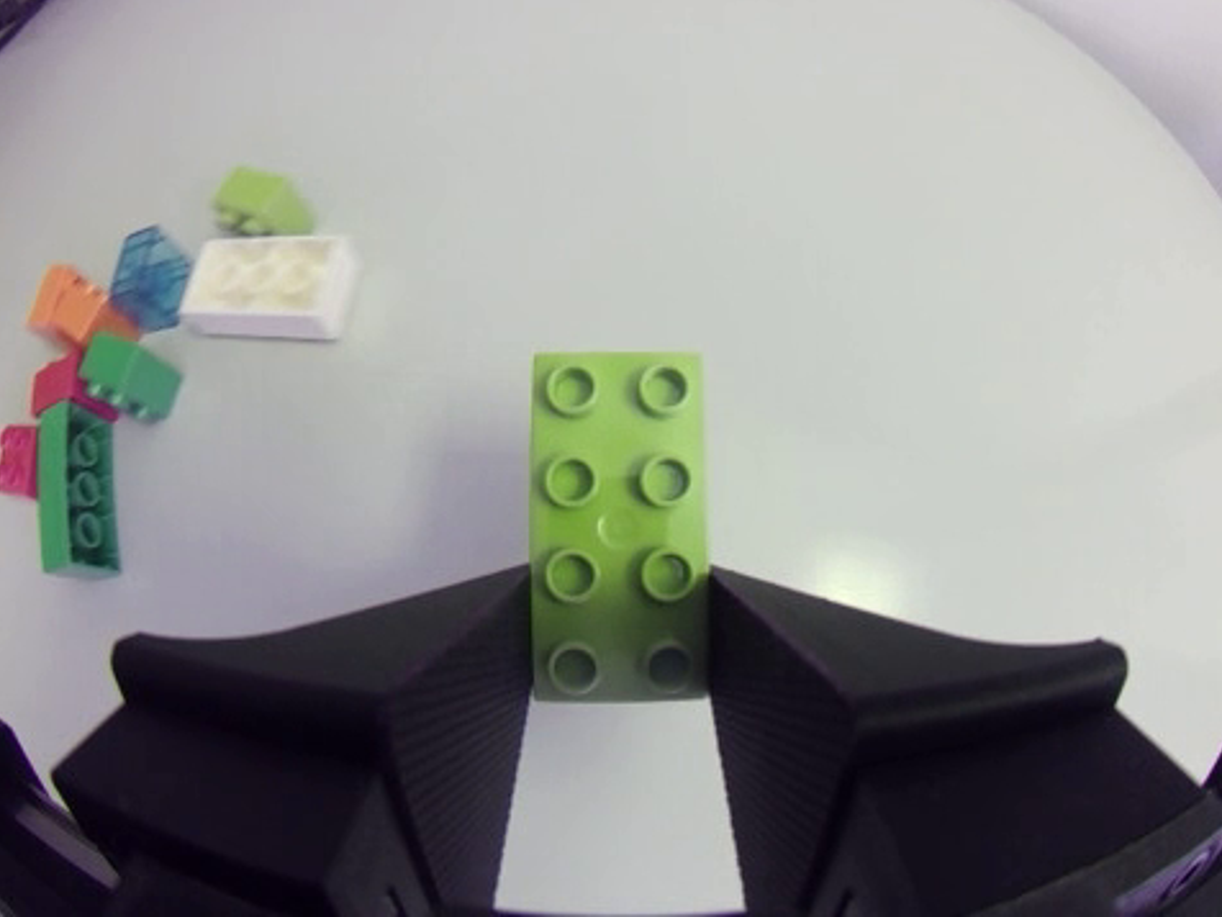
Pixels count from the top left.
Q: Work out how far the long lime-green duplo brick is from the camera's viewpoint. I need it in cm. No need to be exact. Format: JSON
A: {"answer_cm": 10}
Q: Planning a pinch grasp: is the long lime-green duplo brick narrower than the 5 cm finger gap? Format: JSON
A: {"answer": true}
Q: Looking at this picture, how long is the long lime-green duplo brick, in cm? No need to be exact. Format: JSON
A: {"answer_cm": 6}
